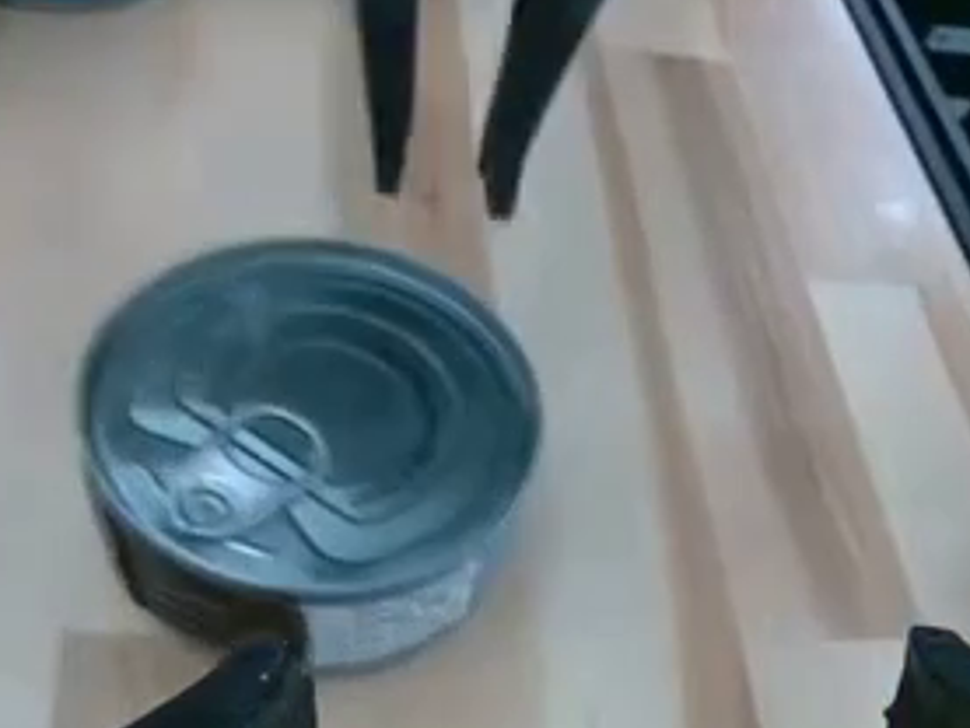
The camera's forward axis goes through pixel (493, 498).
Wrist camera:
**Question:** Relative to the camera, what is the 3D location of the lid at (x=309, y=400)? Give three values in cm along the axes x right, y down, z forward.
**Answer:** (-3.4, -1.8, 20.7)

